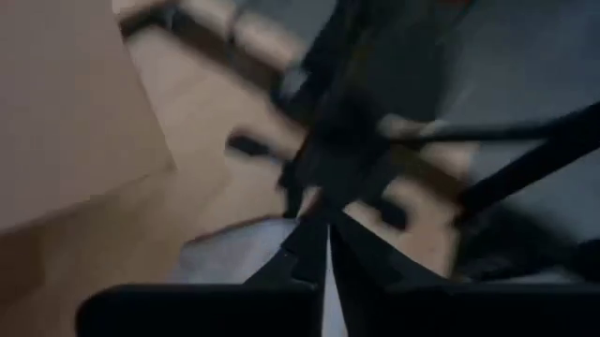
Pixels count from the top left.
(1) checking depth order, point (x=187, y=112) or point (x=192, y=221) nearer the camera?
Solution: point (x=192, y=221)
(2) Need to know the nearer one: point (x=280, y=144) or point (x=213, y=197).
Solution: point (x=213, y=197)
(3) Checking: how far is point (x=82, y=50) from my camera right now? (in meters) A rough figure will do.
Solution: 0.32 meters
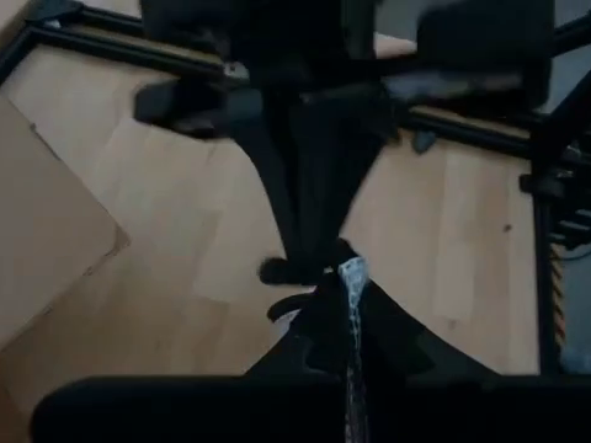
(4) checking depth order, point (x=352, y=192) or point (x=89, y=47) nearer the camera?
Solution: point (x=352, y=192)
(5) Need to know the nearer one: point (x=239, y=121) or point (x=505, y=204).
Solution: point (x=239, y=121)
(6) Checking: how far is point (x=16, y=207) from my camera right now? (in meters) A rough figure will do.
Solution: 0.26 meters
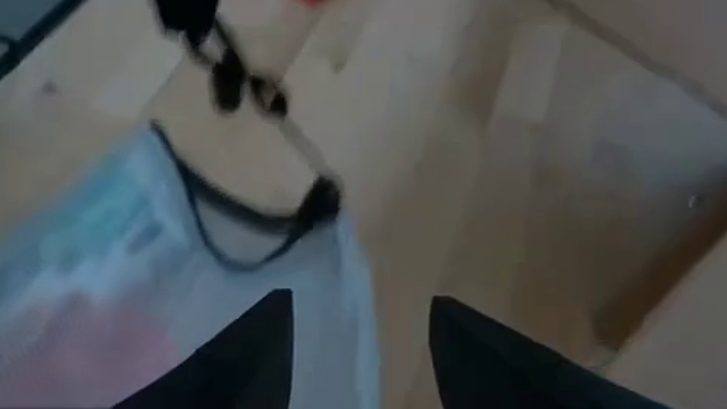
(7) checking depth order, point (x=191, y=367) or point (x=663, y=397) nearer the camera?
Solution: point (x=191, y=367)
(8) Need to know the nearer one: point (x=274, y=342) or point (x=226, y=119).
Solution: point (x=274, y=342)
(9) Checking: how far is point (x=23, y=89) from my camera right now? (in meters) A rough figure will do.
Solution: 0.38 meters
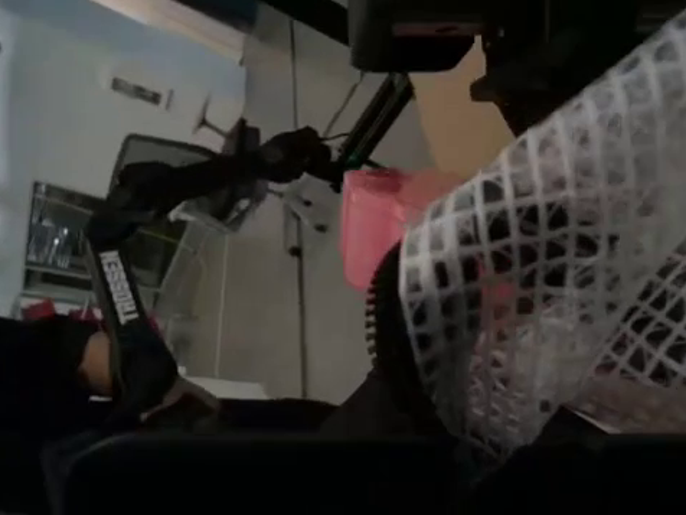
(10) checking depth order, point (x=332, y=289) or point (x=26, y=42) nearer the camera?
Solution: point (x=332, y=289)
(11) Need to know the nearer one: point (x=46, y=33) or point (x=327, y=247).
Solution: point (x=327, y=247)
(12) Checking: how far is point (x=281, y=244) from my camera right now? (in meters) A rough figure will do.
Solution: 3.48 meters
